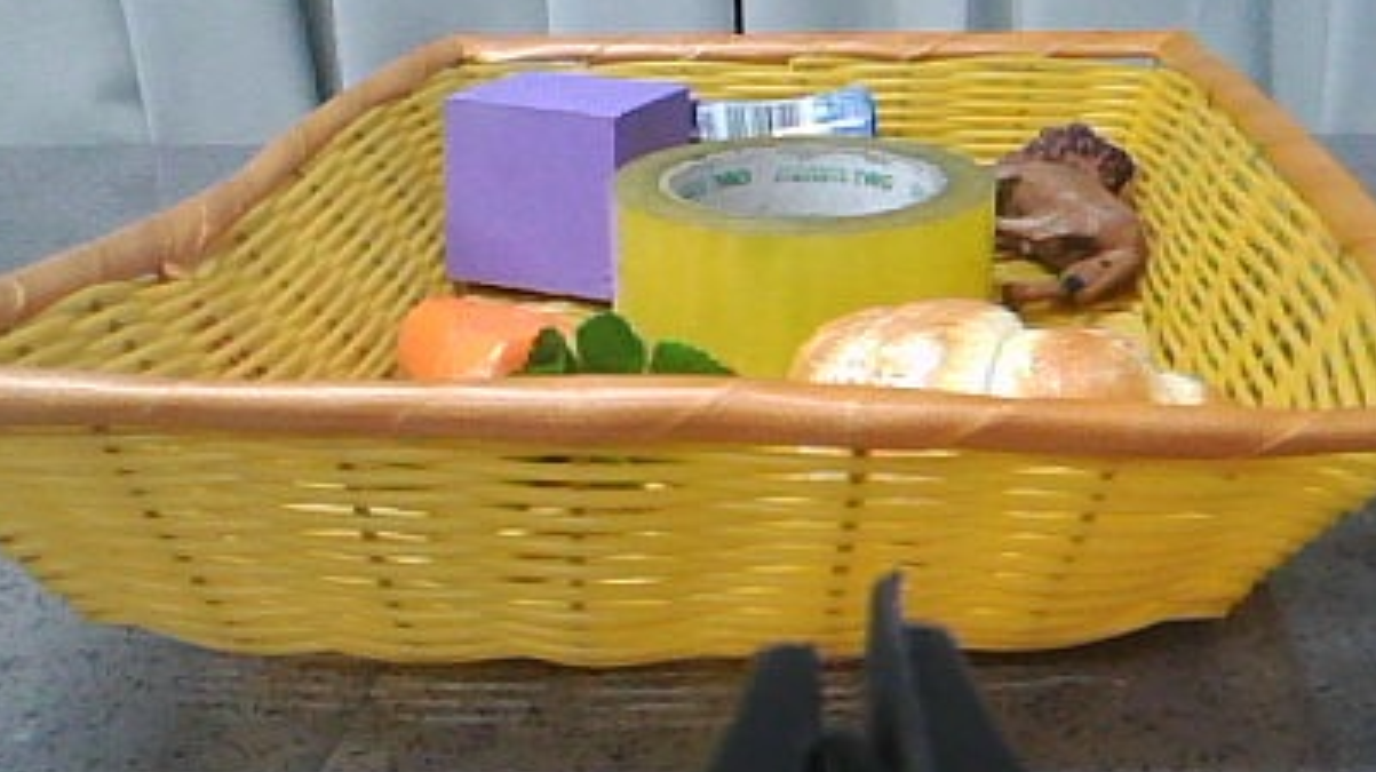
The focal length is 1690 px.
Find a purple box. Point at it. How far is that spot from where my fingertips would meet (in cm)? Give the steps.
Where the fingertips would meet: at (869, 770), depth ≈ 11.7 cm
Purple box: at (561, 186), depth ≈ 51.8 cm
Ahead = object depth - fingertip depth = 51.8 - 11.7 = 40.1 cm
Right of the fingertips ≈ -8.4 cm
Down from the fingertips ≈ -6.9 cm
Distance = √(ahead² + right² + down²) = √(40.1² + (-8.4)² + (-6.9)²) = 41.5 cm
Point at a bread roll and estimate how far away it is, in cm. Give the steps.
Position in the image: (959, 348)
Edge pixels: (810, 337), (1156, 362)
Size in the image = √((1156 - 810)² + (362 - 337)²) = 347 px
Actual size ≈ 7.4 cm
Depth = focal length × actual size / size in the image = 1690 × 7.4 / 347 = 36.0 cm
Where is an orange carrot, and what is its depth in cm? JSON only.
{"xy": [475, 334], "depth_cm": 38.1}
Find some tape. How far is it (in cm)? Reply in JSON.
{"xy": [801, 245], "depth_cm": 42.8}
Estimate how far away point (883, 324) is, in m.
0.340
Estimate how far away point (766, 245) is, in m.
0.429
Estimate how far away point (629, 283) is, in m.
0.461
